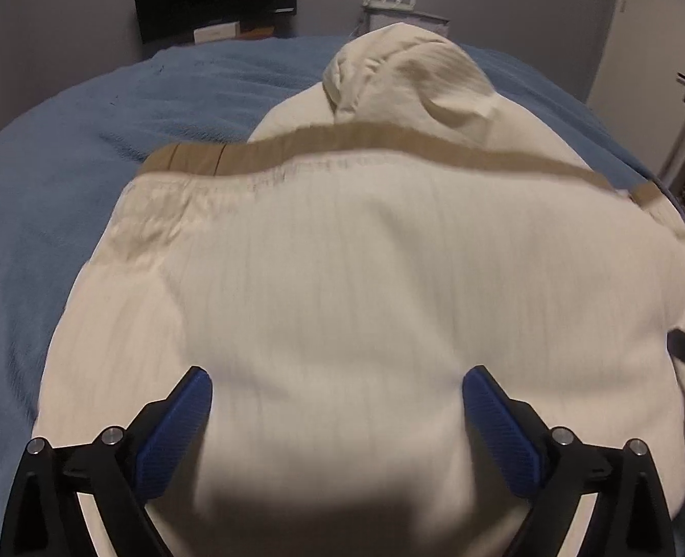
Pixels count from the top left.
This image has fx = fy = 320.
* **distance from camera to pixel (86, 164):** 28.1 cm
* **distance from camera to pixel (426, 251):** 13.1 cm
* **camera-nearest of pixel (222, 247) and pixel (435, 545):** Pixel (435, 545)
* **depth to pixel (227, 105):** 34.9 cm
* **pixel (226, 210) distance from viewpoint:** 15.9 cm
